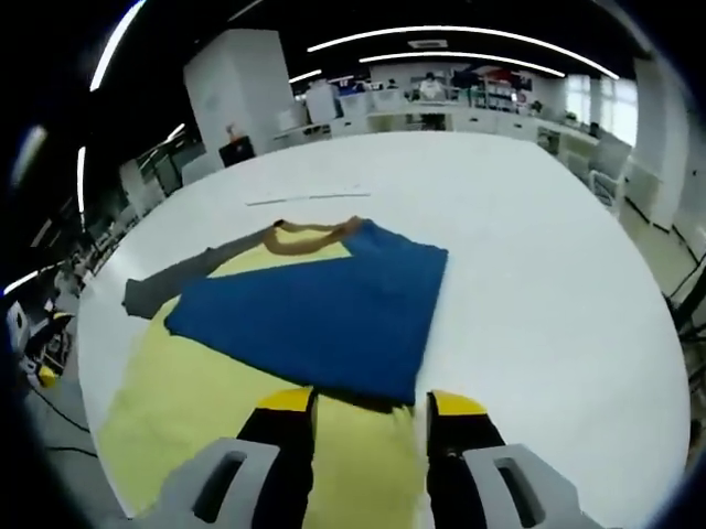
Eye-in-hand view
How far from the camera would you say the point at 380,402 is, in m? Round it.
The camera is 0.13 m from the point at 380,402.
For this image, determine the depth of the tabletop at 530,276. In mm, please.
It's 179 mm away.
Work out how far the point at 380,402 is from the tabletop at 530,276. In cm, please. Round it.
About 17 cm apart.
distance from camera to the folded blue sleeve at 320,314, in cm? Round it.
It's about 18 cm away.
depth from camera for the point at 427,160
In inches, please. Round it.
Estimated at 17 in.
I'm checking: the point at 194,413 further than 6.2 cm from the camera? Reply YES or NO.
YES
